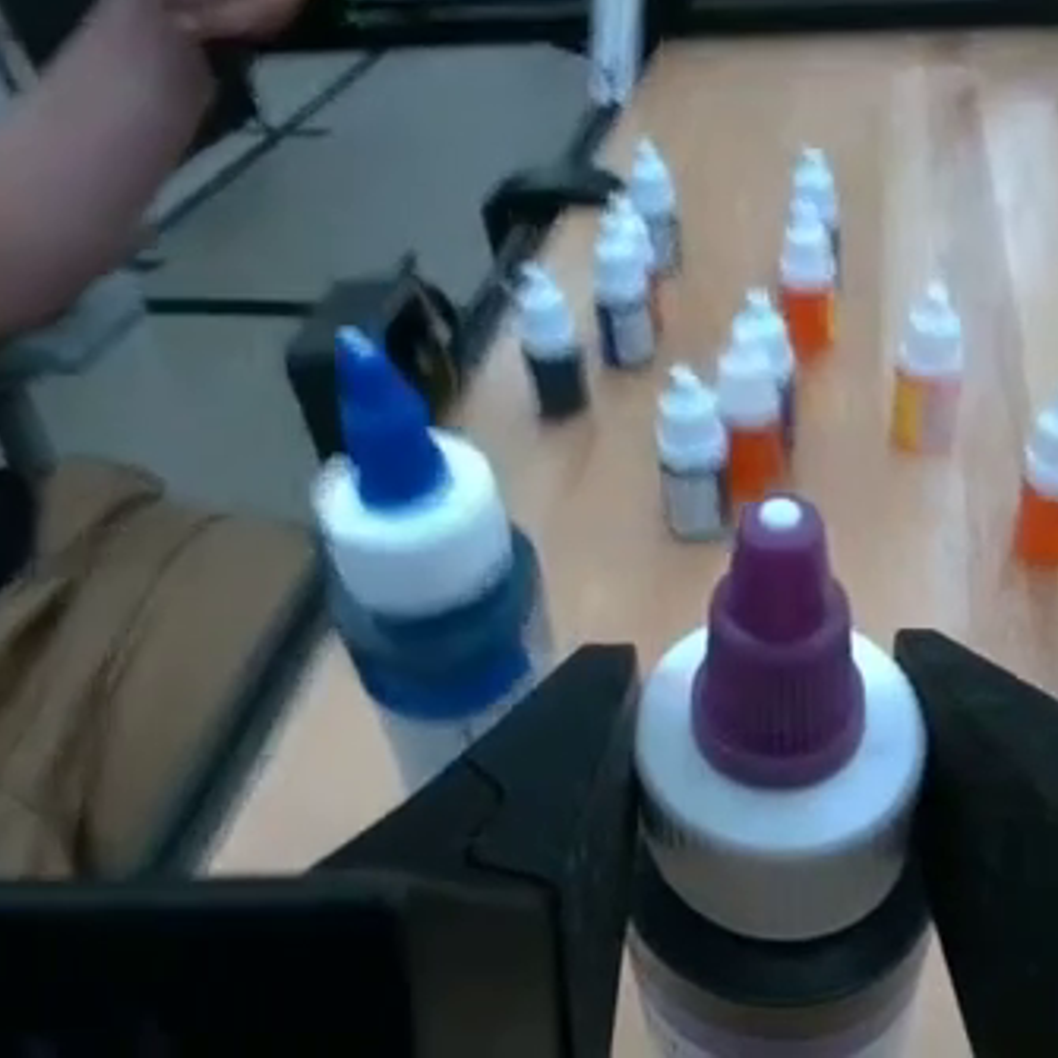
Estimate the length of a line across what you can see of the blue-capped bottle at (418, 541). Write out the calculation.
Actual span ≈ 3.0 cm
Edge pixels: (330, 582), (503, 503)
Span in the image = sqrt((503 - 330)^2 + (582 - 503)^2) = 190 px
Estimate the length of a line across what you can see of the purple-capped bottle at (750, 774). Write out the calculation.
Actual span ≈ 2.4 cm
Edge pixels: (638, 773), (919, 778)
Span in the image = sqrt((919 - 638)^2 + (778 - 773)^2) = 281 px
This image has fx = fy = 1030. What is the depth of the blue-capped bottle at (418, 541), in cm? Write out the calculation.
Depth = focal length * actual span / span in the image = 1030 * 3.0 / 190 = 16.3 cm
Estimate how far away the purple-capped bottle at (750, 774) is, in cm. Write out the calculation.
Depth = focal length * actual span / span in the image = 1030 * 2.4 / 281 = 8.8 cm
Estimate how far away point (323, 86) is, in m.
3.219
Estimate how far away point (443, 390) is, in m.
0.326
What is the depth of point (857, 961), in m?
0.090
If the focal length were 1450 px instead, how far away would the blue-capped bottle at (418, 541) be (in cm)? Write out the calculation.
Depth = focal length * actual span / span in the image = 1450 * 3.0 / 190 = 22.9 cm
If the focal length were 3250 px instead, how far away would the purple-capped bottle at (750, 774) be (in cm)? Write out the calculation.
Depth = focal length * actual span / span in the image = 3250 * 2.4 / 281 = 27.8 cm
